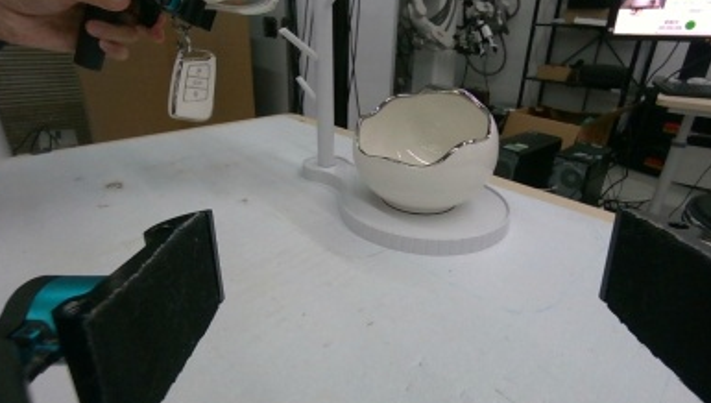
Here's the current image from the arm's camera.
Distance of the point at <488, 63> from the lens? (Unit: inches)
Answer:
123.6 in.
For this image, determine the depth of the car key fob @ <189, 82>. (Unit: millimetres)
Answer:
361 mm.
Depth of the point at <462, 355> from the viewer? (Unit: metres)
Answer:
0.230 m.
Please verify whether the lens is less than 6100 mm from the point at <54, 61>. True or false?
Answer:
True.
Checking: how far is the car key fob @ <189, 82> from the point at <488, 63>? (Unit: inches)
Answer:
125.1 in.
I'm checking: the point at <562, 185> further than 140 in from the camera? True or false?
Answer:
False.
